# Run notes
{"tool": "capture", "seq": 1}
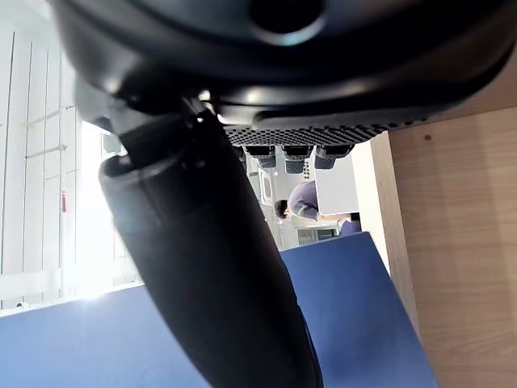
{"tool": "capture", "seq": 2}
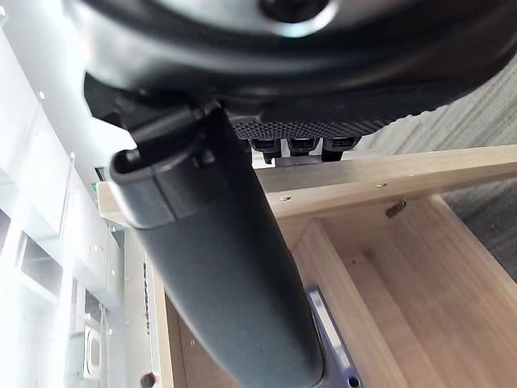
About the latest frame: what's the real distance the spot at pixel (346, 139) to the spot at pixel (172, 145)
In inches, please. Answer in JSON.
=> {"value_in": 3.2}
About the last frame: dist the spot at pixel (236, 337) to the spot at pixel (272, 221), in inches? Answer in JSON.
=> {"value_in": 1.2}
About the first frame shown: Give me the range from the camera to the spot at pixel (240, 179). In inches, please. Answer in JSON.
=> {"value_in": 2.6}
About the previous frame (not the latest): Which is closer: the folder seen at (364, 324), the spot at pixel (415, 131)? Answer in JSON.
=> {"value": "folder seen at (364, 324)"}
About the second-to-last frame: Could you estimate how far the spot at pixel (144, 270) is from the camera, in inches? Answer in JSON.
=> {"value_in": 2.4}
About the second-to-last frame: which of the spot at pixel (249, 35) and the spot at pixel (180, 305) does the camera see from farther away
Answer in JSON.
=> {"value": "spot at pixel (180, 305)"}
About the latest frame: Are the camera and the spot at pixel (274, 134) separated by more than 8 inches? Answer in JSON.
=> {"value": false}
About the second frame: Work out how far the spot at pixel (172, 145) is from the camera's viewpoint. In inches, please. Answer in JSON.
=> {"value_in": 1.9}
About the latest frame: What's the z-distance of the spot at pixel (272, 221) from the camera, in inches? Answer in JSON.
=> {"value_in": 2.6}
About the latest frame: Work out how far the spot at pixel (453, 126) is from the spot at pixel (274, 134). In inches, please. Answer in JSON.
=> {"value_in": 33.6}
